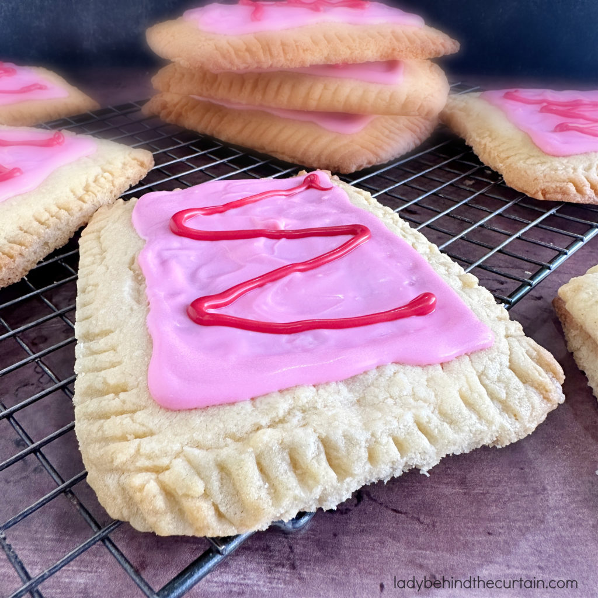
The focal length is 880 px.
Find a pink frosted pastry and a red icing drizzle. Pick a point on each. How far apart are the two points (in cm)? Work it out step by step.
Pink frosted pastry: pixel (281, 355), depth ≈ 16.1 cm
Red icing drizzle: pixel (277, 274), depth ≈ 18.0 cm
Offset across the image ≈ 1.5 cm
Depth offset = 18.0 - 16.1 = 1.9 cm
Straight-line distance = √(offset across the image² + depth offset²) = √(1.5² + 1.9²) = 2.4 cm
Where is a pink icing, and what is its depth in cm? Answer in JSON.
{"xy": [285, 300], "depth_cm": 17.5}
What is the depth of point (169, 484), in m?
0.147
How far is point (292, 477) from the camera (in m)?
0.150
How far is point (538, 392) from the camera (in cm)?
16.9
